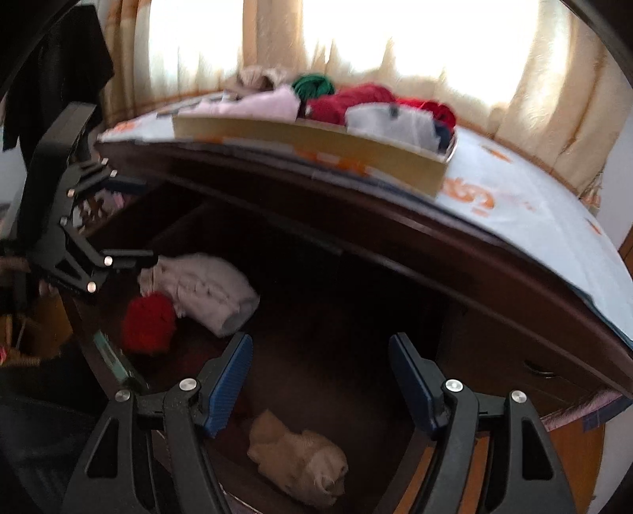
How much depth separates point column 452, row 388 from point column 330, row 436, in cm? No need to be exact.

11 centimeters

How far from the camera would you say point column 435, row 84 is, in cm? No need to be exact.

42 centimeters

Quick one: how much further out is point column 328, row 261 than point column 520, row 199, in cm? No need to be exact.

13 centimeters

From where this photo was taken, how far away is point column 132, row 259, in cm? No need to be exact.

16 centimeters

